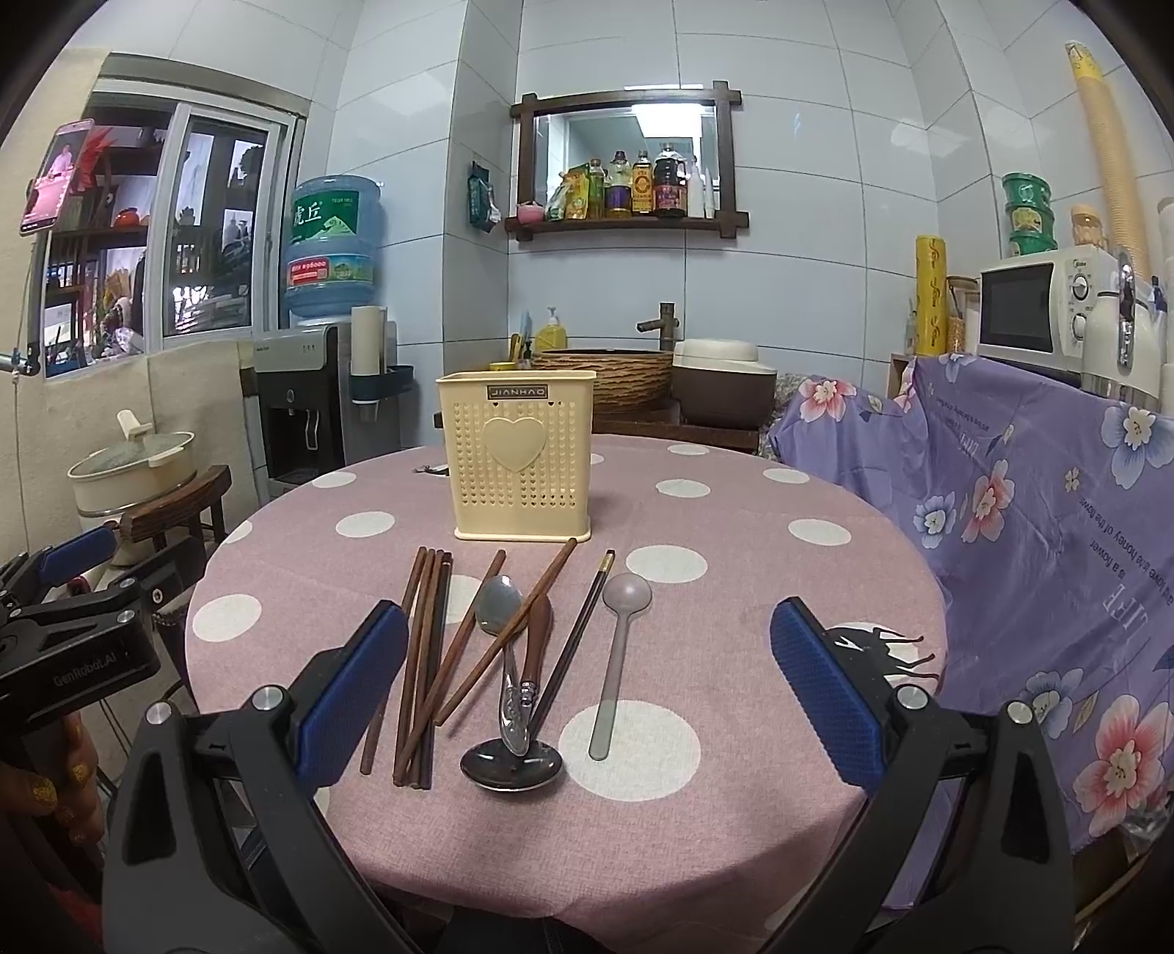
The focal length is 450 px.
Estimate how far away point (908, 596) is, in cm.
30.5
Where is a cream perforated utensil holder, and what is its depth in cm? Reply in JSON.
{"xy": [516, 457], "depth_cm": 40.2}
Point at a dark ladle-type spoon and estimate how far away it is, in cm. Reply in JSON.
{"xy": [514, 764], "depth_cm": 17.8}
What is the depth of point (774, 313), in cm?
125.7
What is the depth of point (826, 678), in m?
0.08
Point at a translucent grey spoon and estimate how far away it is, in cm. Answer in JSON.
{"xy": [624, 632], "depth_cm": 29.4}
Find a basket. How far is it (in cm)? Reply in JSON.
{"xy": [610, 375], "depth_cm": 102.1}
